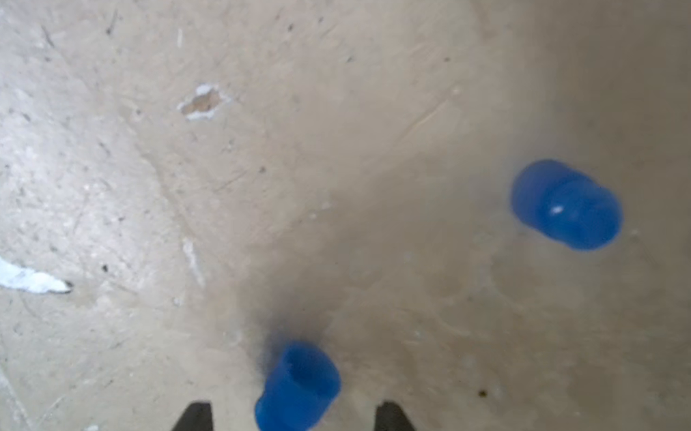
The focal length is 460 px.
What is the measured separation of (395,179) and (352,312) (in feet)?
0.111

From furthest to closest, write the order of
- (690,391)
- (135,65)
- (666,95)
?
(690,391)
(666,95)
(135,65)

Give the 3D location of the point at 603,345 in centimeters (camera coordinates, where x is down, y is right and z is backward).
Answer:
(3.2, 6.9, -13.9)

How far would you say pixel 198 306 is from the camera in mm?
112

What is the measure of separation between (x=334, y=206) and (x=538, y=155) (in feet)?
0.167

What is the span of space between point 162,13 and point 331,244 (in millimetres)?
62

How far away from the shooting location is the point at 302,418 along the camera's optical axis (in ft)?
0.368

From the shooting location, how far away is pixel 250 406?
4.88 inches

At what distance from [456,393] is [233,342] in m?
0.063

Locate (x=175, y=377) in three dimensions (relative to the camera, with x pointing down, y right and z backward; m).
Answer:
(0.038, -0.044, -0.117)

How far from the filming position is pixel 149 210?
0.336 ft

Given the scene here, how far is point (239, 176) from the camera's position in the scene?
0.104 metres

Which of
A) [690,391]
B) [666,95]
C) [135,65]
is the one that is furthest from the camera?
[690,391]

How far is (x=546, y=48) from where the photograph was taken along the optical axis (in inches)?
4.29

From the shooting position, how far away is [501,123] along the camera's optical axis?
0.113m

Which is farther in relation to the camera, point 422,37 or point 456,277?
point 456,277

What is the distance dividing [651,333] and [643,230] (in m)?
0.029

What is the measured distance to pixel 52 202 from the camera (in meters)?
0.097

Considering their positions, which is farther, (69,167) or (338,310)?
(338,310)

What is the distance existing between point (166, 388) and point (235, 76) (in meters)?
0.076

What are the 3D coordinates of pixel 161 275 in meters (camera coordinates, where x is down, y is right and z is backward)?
(0.013, -0.045, -0.108)

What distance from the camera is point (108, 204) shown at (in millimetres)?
100

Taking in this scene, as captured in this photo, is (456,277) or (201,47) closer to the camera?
(201,47)
